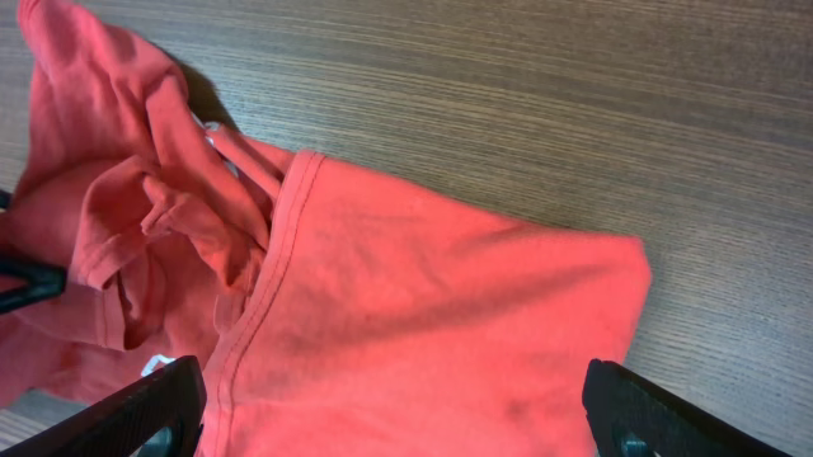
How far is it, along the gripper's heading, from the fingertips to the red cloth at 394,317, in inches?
Around 4.7in.
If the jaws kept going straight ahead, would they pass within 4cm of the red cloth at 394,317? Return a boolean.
False
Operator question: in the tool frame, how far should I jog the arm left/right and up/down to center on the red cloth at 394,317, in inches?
Left by 0.2in and down by 2.9in.
